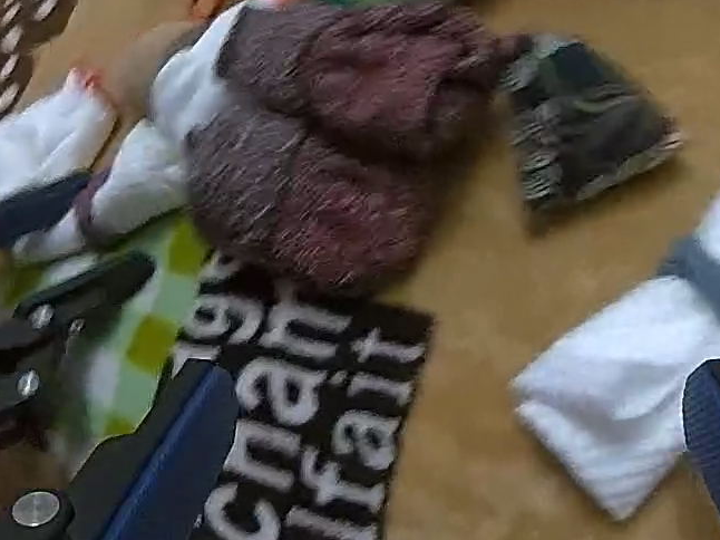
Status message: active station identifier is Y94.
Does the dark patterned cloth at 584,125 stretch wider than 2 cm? yes
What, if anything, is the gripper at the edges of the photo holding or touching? The gripper does not appear to be holding anything between its jaws, although the blur makes light contact difficult to rule out.
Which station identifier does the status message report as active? Y94
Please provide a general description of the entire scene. Several fabric items, some folded or bundled, lie on a tan surface, and the image is somewhat blurred. They include white cloths, fuzzy grey and maroon pieces, a dark patterned piece, a green and white checked piece, and a black piece with white lettering. Dark mechanical parts with blue pads are visible along the left and right edges.
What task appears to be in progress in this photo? Handling or sorting fabric items
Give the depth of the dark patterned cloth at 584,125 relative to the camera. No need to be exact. 17 cm
